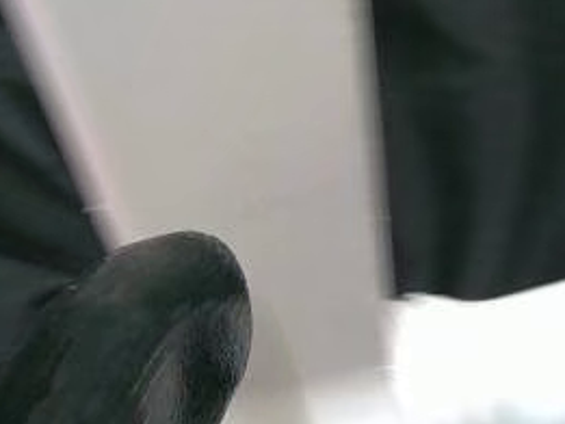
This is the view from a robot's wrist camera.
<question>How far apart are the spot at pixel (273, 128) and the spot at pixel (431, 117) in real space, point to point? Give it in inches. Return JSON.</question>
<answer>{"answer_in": 5.8}</answer>
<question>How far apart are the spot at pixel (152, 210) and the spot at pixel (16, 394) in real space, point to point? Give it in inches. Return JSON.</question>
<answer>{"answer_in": 1.9}</answer>
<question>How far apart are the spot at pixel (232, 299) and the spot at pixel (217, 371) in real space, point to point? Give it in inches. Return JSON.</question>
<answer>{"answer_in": 0.3}</answer>
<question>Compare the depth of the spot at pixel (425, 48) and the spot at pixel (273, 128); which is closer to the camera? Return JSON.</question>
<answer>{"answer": "spot at pixel (273, 128)"}</answer>
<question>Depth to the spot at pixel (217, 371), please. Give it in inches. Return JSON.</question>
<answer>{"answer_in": 3.5}</answer>
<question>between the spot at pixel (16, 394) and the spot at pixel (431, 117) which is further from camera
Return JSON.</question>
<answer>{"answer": "spot at pixel (431, 117)"}</answer>
